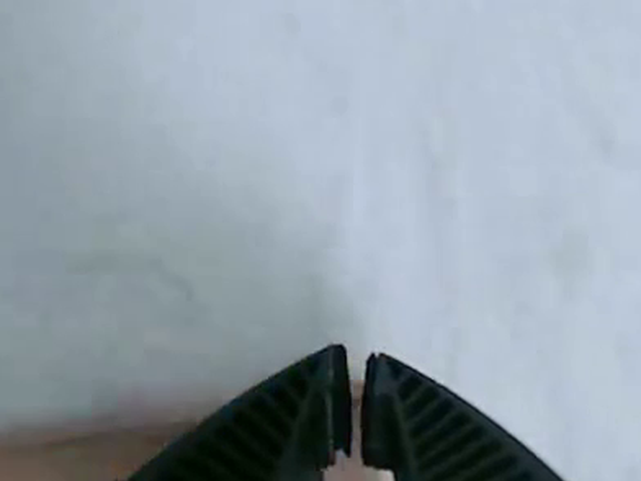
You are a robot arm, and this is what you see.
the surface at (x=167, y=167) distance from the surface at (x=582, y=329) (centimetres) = 8.7
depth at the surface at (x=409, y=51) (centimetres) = 13.7
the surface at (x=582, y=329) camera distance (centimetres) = 14.5
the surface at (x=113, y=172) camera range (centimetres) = 14.4
